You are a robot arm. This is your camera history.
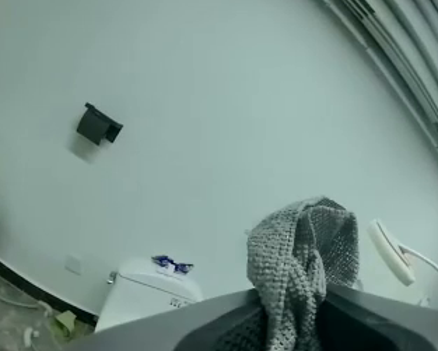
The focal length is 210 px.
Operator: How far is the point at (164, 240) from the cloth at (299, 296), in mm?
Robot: About 1095 millimeters.
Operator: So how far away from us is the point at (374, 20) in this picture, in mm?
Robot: About 1013 millimeters.
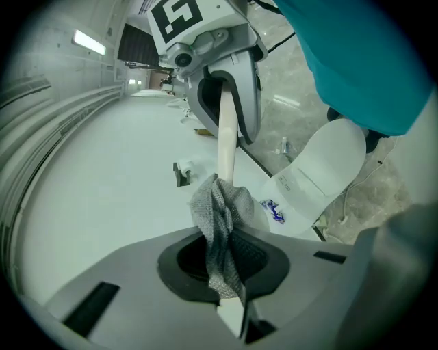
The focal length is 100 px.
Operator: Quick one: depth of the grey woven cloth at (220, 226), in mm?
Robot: About 91 millimeters.
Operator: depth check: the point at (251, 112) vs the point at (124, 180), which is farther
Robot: The point at (124, 180).
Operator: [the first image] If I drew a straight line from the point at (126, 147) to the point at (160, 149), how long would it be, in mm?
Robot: About 157 millimeters.
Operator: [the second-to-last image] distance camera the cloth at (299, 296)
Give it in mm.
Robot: About 80 millimeters.
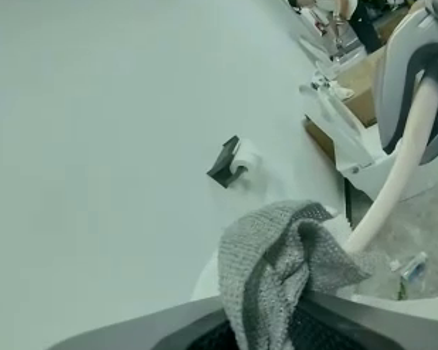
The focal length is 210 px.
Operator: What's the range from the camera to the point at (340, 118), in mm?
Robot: About 988 millimeters.
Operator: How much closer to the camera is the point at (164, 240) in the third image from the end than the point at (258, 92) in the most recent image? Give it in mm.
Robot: 178 millimeters.
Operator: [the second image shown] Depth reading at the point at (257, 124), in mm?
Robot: About 98 millimeters.
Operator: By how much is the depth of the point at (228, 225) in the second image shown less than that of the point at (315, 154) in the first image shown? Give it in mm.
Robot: 1134 millimeters.
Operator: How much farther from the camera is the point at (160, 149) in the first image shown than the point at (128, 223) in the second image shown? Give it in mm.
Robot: 642 millimeters.
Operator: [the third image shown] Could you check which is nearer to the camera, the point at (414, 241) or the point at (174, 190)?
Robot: The point at (174, 190).
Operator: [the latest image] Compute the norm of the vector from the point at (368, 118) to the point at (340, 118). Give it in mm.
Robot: About 379 millimeters.
